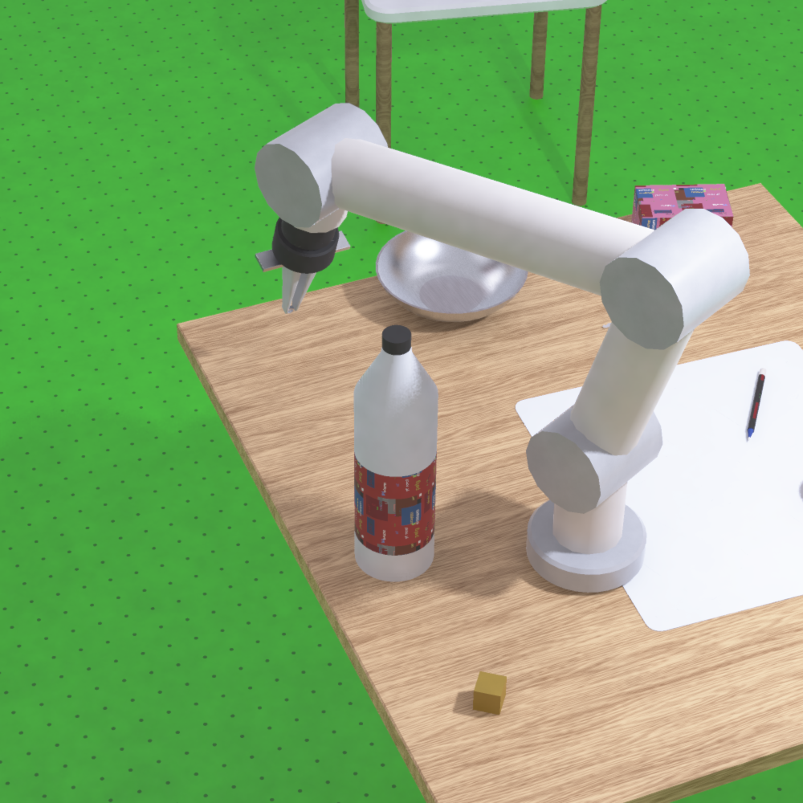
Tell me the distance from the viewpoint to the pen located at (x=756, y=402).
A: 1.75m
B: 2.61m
B
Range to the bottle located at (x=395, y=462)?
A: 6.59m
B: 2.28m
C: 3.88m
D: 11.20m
B
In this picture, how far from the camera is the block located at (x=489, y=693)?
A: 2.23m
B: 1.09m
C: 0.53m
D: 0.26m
A
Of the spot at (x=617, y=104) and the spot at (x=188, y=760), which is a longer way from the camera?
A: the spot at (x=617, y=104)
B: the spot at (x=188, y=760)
A
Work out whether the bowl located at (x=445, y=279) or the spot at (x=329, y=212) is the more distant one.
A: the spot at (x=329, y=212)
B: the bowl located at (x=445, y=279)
B
